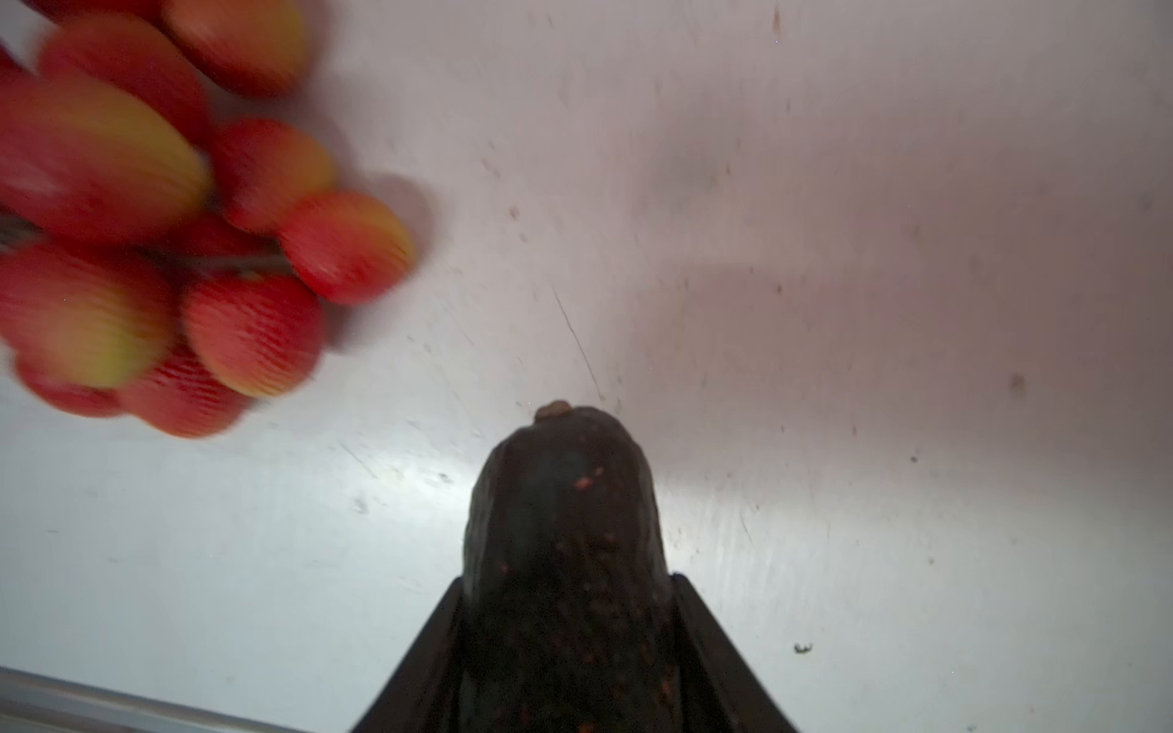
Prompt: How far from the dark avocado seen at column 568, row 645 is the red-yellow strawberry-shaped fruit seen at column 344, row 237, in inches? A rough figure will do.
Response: 5 inches

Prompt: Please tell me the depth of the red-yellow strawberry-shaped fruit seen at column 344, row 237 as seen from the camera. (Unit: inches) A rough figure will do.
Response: 5 inches

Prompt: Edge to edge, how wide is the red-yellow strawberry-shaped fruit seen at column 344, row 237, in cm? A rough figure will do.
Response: 3 centimetres

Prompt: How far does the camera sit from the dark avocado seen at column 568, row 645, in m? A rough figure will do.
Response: 0.06 metres

